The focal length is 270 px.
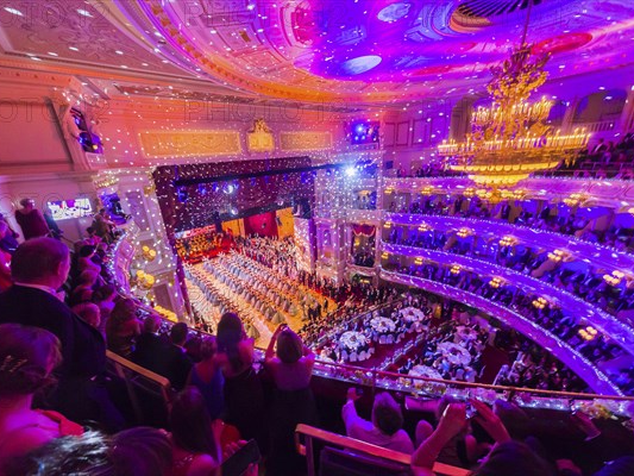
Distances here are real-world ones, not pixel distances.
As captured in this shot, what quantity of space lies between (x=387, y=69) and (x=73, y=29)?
7.37 meters

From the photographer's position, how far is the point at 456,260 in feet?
49.6

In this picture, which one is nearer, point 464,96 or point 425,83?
point 425,83

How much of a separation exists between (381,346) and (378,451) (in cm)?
1152

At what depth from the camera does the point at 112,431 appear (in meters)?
1.98

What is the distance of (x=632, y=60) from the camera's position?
8650 millimetres

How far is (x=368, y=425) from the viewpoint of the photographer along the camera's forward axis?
2.21 metres

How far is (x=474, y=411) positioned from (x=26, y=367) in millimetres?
3447

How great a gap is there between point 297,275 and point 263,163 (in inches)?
322

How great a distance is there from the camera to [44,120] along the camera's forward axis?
5338 millimetres

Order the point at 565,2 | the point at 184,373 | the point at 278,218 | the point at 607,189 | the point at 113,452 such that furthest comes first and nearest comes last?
the point at 278,218 → the point at 607,189 → the point at 565,2 → the point at 184,373 → the point at 113,452

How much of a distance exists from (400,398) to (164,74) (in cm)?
807

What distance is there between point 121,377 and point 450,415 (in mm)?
2741

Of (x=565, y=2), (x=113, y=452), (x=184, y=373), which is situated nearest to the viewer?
(x=113, y=452)

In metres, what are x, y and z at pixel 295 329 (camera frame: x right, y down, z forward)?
(-1.13, 4.55, 13.34)

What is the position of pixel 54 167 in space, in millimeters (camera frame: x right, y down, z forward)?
(-5836, -1566, 5560)

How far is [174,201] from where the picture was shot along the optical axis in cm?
983

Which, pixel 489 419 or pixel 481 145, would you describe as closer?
pixel 489 419

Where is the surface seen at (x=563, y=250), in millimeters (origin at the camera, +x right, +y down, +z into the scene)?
(9521, 487, 11070)

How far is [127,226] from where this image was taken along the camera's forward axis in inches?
321

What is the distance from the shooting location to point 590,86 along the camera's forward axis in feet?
35.6

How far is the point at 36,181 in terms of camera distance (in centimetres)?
532

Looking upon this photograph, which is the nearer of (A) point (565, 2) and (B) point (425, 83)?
(A) point (565, 2)
